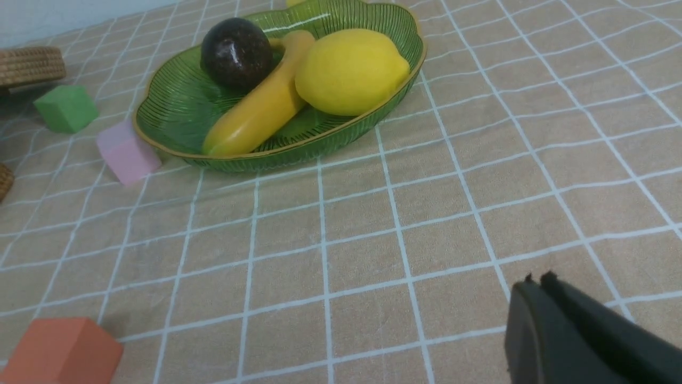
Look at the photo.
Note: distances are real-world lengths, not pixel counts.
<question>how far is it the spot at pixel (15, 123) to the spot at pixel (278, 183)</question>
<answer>37.1 cm.</answer>
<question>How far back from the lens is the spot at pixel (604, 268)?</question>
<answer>24.7 cm.</answer>
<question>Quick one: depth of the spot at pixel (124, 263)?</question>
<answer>33.3 cm.</answer>
